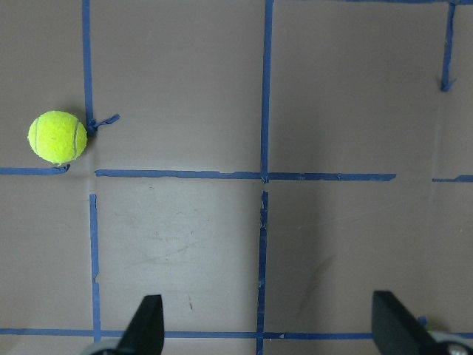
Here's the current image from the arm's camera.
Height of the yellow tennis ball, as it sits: 6.2 centimetres
